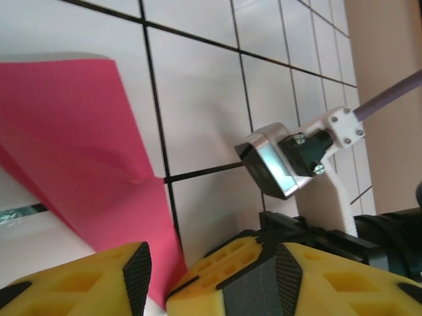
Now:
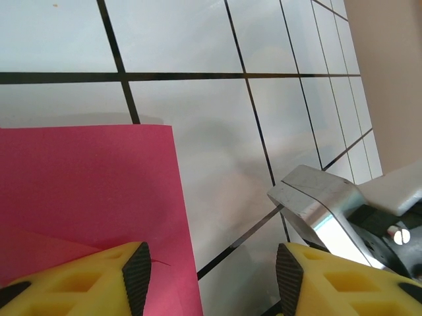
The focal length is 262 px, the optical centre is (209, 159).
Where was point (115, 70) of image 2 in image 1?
[139, 15]
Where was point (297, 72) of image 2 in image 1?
[288, 63]
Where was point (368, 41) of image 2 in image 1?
[368, 60]
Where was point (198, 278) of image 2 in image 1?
[179, 179]
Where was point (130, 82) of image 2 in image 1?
[148, 27]
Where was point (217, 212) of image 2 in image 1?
[201, 140]
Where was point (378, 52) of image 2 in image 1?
[376, 70]
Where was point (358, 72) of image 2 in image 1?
[354, 84]
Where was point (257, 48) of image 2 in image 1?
[253, 34]
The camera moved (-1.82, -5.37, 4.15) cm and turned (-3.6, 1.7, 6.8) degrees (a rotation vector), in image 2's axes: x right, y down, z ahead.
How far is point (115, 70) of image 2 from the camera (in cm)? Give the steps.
Match in image 1: (139, 15)
Lens distortion: small
Without the rotation = (139, 15) rotated by (3.6, -1.7, -6.8) degrees = (109, 2)
Shift in y = 2 - 70 = -68 px
Pixels from centre = 2 - 159 = -157 px
Depth = (focal length × move down - pixels from centre × move ahead) / shift = (262 × (-5.37) - (-157) × 4.15) / (-68) = (-1406.94 - (-651.55)) / (-68) = -755.39 / (-68) = 11.1 cm
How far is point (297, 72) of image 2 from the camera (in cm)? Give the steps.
Match in image 1: (288, 63)
Lens distortion: small
Without the rotation = (288, 63) rotated by (3.6, -1.7, -6.8) degrees = (269, 36)
Shift in y = 36 - 72 = -36 px
Pixels from centre = 36 - 159 = -123 px
Depth = (focal length × move down - pixels from centre × move ahead) / shift = (262 × (-5.37) - (-123) × 4.15) / (-36) = (-1406.94 - (-510.45)) / (-36) = -896.49 / (-36) = 24.9 cm
